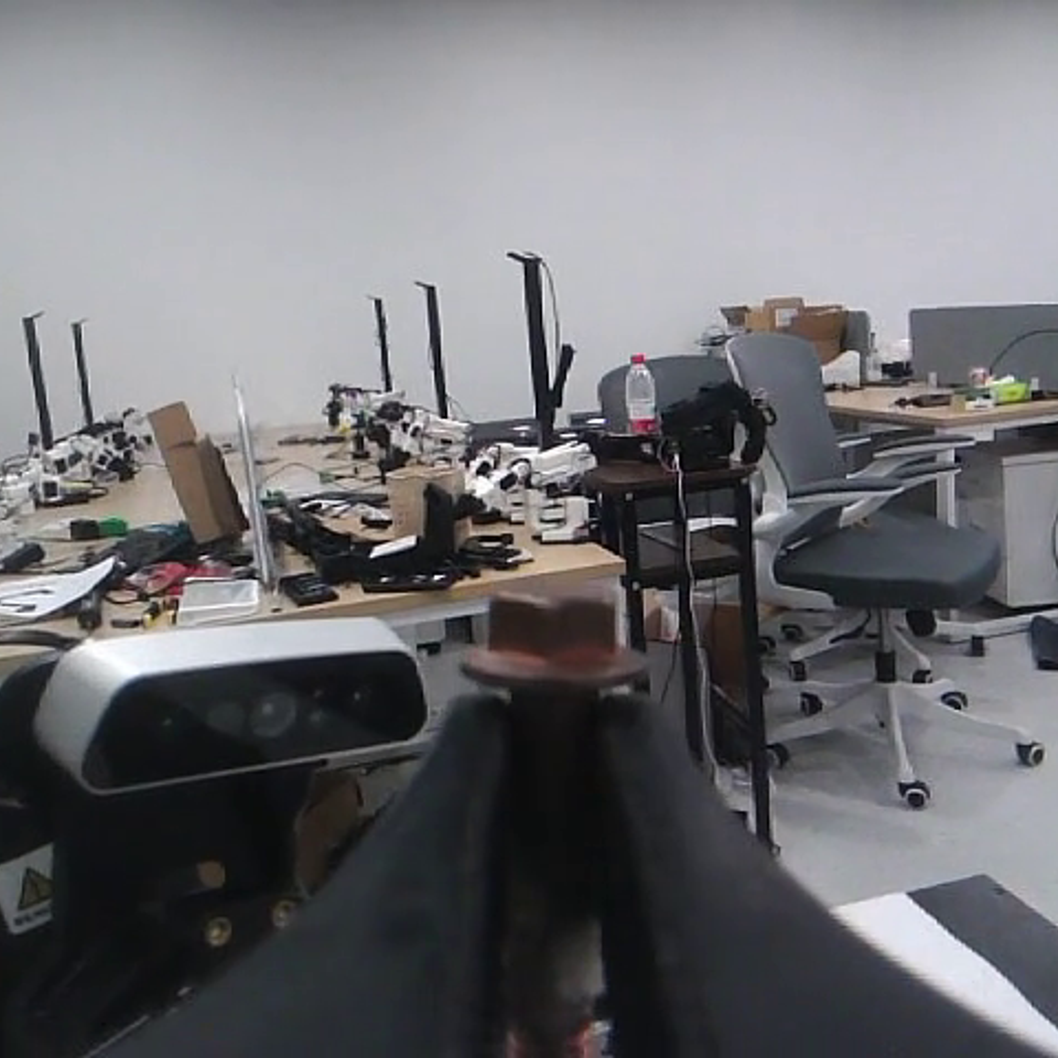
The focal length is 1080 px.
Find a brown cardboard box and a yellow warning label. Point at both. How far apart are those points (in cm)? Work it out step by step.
Brown cardboard box: pixel (192, 461), depth ≈ 213.6 cm
Yellow warning label: pixel (36, 891), depth ≈ 22.5 cm
Difference across the image ≈ 60.9 cm
Depth difference = 213.6 - 22.5 = 191.1 cm
Total distance = √(difference across the image² + depth difference²) = √(60.9² + 191.1²) = 200.6 cm
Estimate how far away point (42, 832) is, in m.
0.224
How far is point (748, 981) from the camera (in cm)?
6.7
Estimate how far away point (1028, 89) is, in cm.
462.1
